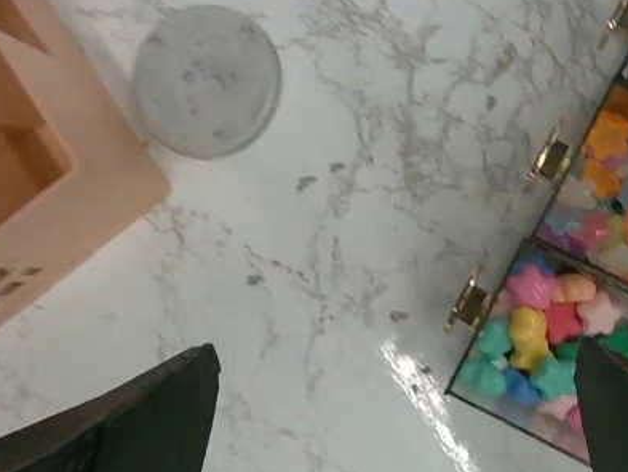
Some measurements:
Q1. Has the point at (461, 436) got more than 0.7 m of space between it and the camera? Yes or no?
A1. No.

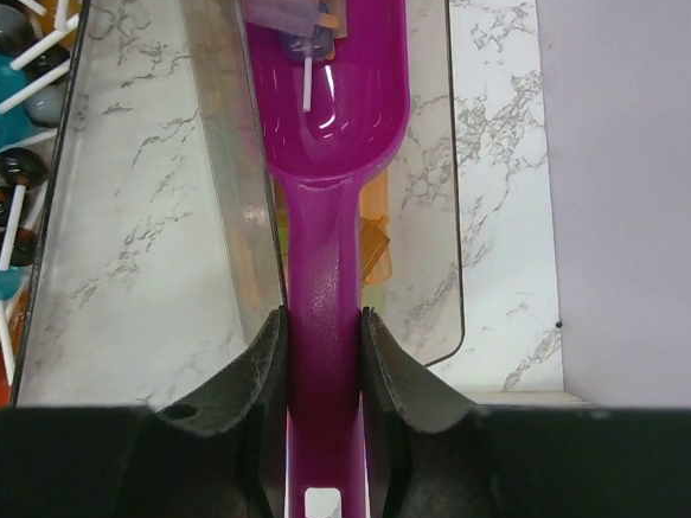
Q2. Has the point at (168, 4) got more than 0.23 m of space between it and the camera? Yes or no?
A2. No.

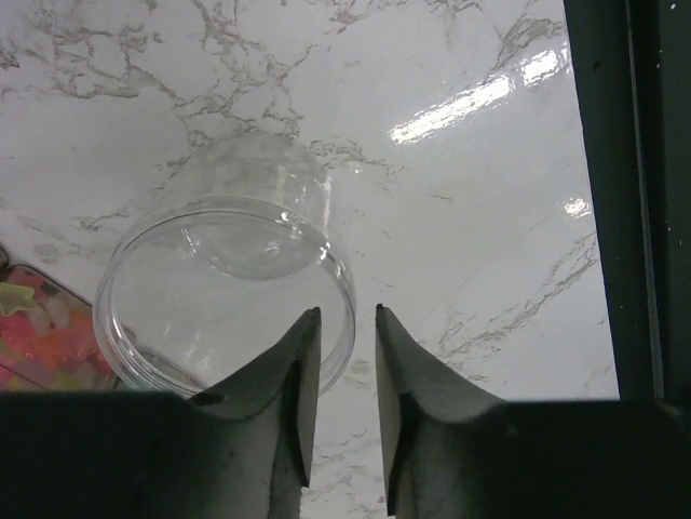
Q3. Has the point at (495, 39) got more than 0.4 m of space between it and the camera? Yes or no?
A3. No.

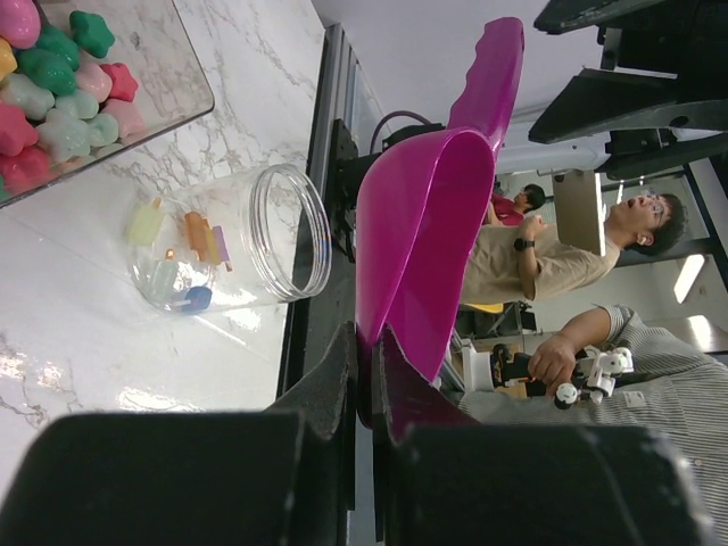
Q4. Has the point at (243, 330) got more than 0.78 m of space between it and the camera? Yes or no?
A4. No.

